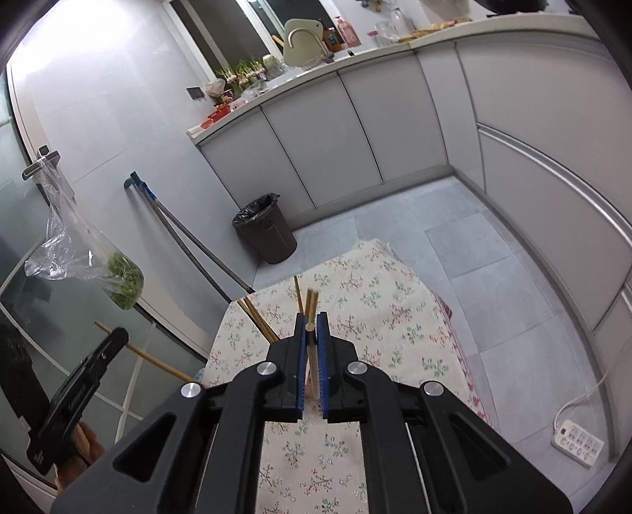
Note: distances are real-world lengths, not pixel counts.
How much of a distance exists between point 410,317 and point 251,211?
1.067 m

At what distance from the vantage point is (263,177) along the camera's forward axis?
125.1cm

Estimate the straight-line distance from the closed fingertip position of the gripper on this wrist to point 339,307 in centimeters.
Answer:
43.1

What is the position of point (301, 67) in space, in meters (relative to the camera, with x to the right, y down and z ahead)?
(-0.068, -1.220, 1.173)

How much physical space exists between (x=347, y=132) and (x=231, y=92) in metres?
1.004

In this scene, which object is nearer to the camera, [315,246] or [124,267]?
[124,267]

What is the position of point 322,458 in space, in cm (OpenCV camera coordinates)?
(1.8, 34.1, 32.0)

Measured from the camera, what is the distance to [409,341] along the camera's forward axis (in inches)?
16.48

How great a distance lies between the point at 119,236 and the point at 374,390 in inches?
32.59

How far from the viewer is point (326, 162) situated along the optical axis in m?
1.192

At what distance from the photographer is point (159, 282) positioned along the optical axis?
71.2cm

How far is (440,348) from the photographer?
1.228 ft

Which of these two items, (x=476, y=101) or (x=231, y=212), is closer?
(x=476, y=101)

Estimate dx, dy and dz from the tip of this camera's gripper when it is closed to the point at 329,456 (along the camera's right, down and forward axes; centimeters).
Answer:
(2.8, 29.9, 18.9)

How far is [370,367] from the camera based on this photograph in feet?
0.264

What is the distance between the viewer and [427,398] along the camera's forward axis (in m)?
0.062

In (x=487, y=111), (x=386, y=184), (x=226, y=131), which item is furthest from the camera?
(x=386, y=184)

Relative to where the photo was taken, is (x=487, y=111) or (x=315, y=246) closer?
(x=487, y=111)

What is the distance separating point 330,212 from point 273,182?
37.3 centimetres

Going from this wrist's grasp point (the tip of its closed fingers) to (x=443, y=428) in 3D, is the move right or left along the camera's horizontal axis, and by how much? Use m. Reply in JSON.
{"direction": "right", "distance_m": 0.036}

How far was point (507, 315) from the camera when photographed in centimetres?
55.8

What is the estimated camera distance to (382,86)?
0.902 metres

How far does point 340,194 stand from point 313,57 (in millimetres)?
926

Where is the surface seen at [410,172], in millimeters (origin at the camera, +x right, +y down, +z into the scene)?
(541, -491, 1202)

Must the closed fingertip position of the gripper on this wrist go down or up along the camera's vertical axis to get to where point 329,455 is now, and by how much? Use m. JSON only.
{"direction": "down", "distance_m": 0.297}

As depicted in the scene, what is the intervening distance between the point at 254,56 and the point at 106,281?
69.65 inches

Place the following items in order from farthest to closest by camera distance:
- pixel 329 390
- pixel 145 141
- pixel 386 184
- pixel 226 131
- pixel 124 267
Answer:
pixel 386 184 > pixel 226 131 > pixel 145 141 > pixel 124 267 > pixel 329 390
